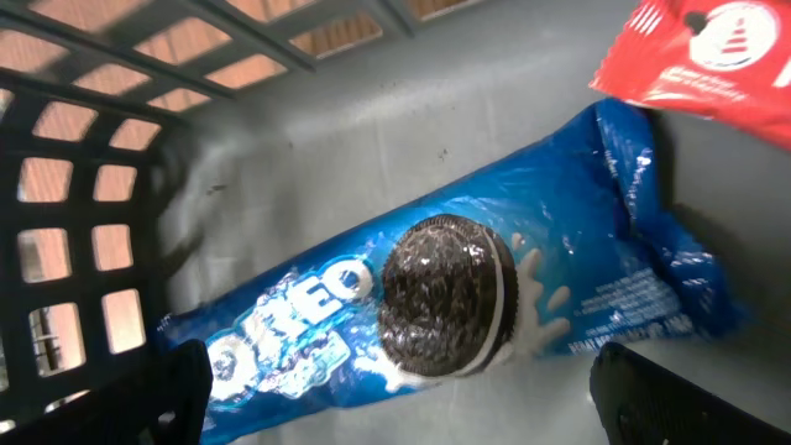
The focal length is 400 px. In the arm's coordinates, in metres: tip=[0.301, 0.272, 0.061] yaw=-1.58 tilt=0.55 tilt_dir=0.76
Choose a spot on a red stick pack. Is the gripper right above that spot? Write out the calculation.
Red stick pack: at (698, 57)
Where the gripper would land: (421, 338)
Offset right in the image ~ 0.064 m
Offset up in the image ~ 0.074 m
Image right, in the arm's axes = (cos(yaw), sin(yaw)) = (cos(-1.58), sin(-1.58)) = (-0.009, -1.000)
Image up, in the arm's axes = (-sin(yaw), cos(yaw)) = (1.000, -0.009)
Move = offset right * image right + offset up * image up = 0.064 * (-0.009, -1.000) + 0.074 * (1.000, -0.009) = (0.073, -0.065) m
New position = tip + move = (0.301, 0.272) + (0.073, -0.065) = (0.374, 0.207) m
Distance to move = sqrt(0.073**2 + (-0.065)**2) = 0.098 m
Lined up (within 0.02 m)? 0.098 >= 0.02, so no
